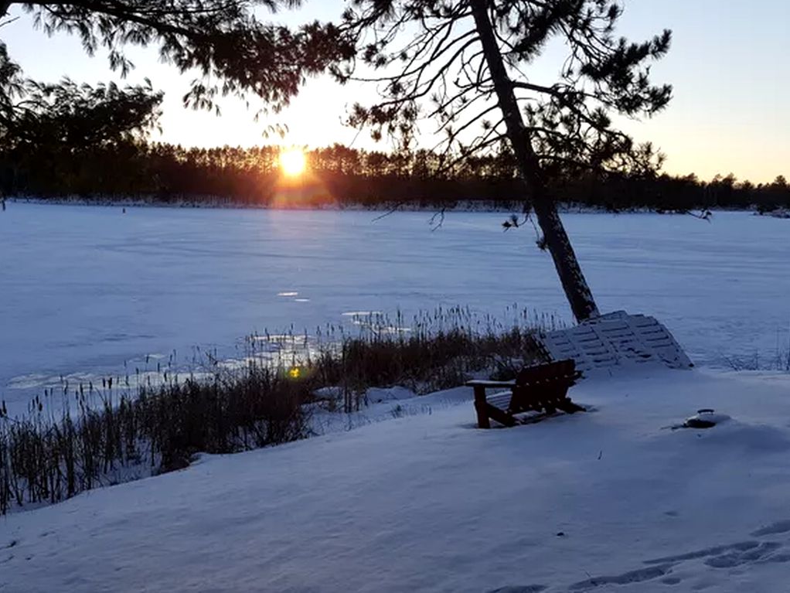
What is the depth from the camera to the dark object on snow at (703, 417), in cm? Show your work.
Opposite edges: (684, 420), (730, 420)
Real span parallel to the image plane ≈ 31.1 cm
Apparent span = 730 − 684 = 46 px
Focal length ≈ 780 px
Depth = focal length × real span ÷ apparent span = 780 × 31.1 ÷ 46 = 527.3 cm
